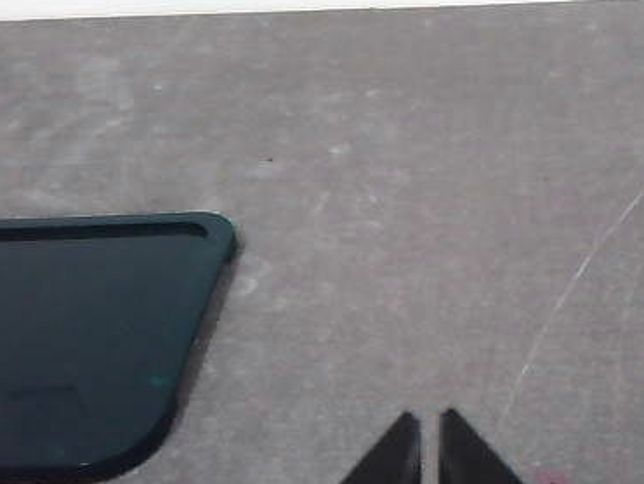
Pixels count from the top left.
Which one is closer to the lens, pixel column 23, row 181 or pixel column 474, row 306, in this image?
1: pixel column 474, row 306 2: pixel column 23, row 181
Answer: 1
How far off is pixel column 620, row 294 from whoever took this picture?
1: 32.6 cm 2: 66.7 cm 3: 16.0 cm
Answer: 1
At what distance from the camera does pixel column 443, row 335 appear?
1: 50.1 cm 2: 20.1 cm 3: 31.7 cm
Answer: 3
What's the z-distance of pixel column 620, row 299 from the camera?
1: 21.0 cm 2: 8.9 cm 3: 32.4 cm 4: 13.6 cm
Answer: 3
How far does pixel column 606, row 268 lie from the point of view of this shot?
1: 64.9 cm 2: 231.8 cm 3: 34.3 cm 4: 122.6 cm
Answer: 3
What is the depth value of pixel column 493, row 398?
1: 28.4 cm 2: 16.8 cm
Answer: 1
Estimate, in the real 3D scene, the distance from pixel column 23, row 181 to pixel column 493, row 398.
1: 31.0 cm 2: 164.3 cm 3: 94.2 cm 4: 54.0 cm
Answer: 1
